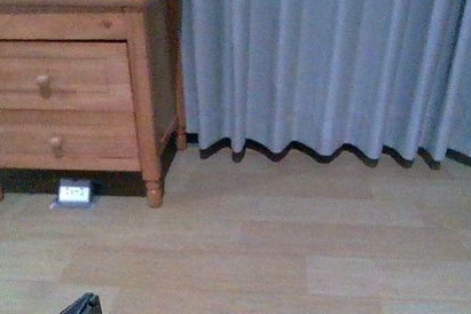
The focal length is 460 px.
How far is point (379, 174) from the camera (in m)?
1.34
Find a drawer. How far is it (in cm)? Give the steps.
Pixel: (6, 75)
Opposite edges: (41, 42), (41, 109)
Span in pixels = 109 - 42 = 67 px
Physical span ≈ 13.9 cm
Depth = focal length * physical span / span in pixels = 460 * 13.9 / 67 = 95.4 cm
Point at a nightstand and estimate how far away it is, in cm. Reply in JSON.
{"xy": [64, 75], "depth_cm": 96.1}
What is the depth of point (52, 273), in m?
0.95
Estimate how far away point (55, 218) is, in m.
1.13
